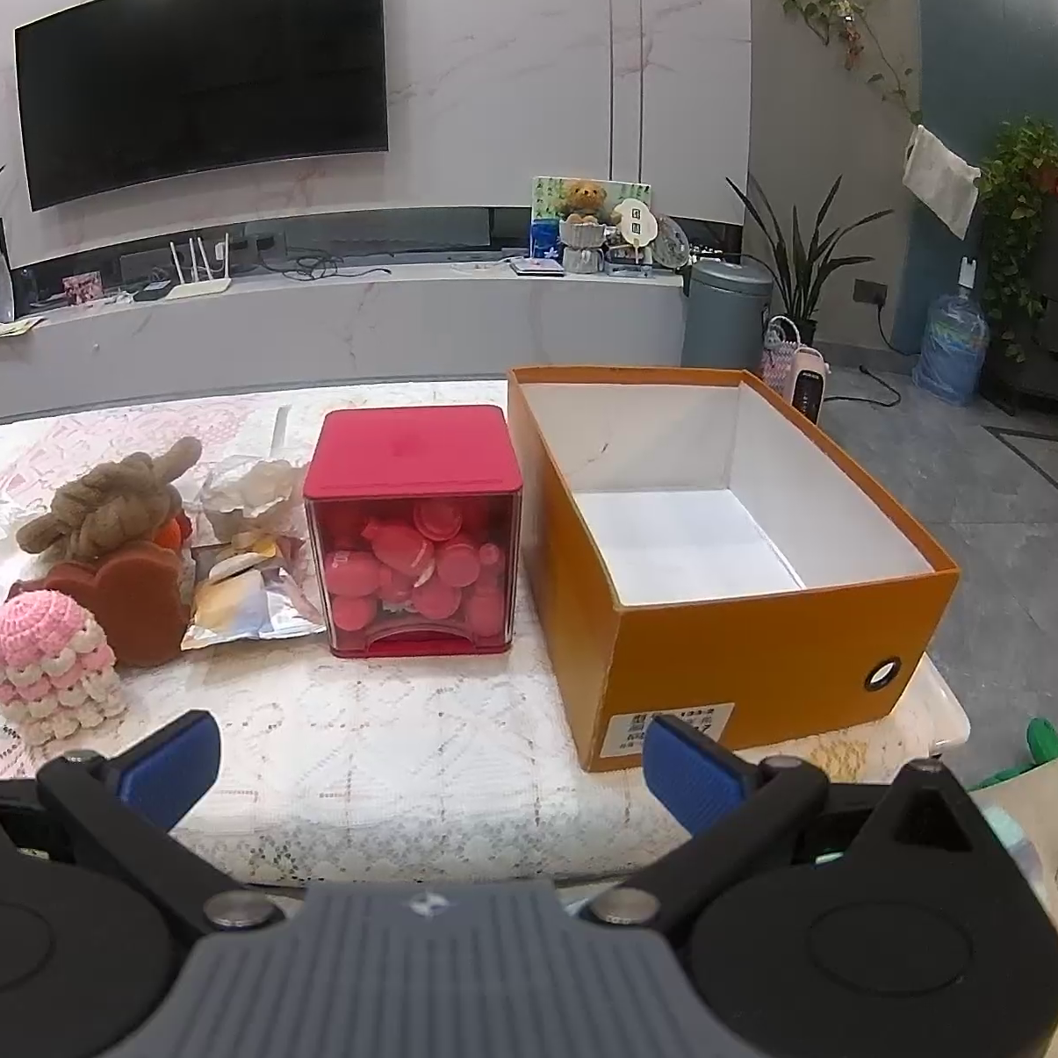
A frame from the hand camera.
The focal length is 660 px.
Before I do anything, I need to know how wide the red box at (x=412, y=495) is.
Answer:
11.2 cm
Camera-to-red box at (x=412, y=495) range?
Answer:
32.6 cm
farther from camera: the orange-rimmed box at (x=719, y=570) or the knotted brown plush?
Answer:
the orange-rimmed box
